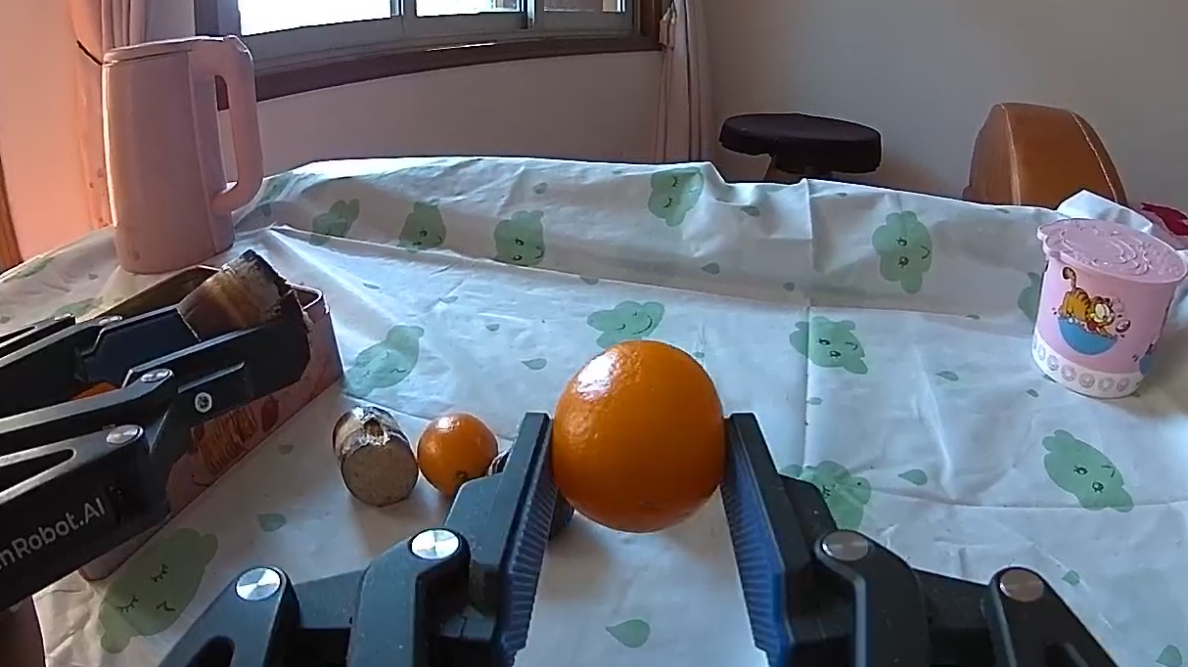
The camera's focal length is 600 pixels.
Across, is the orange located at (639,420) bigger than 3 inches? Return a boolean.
false

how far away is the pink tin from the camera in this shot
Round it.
10 inches

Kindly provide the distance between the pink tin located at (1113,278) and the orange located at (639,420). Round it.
12 inches

